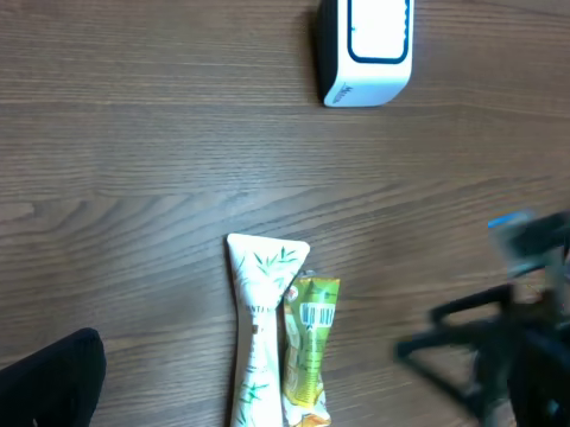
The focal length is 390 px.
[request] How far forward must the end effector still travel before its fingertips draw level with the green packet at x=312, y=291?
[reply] 20.1 cm
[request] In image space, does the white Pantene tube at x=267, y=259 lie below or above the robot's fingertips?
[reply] Above
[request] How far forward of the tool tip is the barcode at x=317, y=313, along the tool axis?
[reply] 18.9 cm
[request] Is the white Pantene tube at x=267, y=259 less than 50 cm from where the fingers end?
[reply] Yes
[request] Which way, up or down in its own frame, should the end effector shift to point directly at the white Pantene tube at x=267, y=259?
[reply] Down
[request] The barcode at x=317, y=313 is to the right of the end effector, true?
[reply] Yes
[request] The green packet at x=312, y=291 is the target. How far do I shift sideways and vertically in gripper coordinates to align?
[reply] Right: 1.1 cm, down: 13.5 cm
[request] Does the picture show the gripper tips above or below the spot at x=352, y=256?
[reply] Below
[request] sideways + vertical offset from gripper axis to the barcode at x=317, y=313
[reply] Right: 1.5 cm, down: 14.9 cm
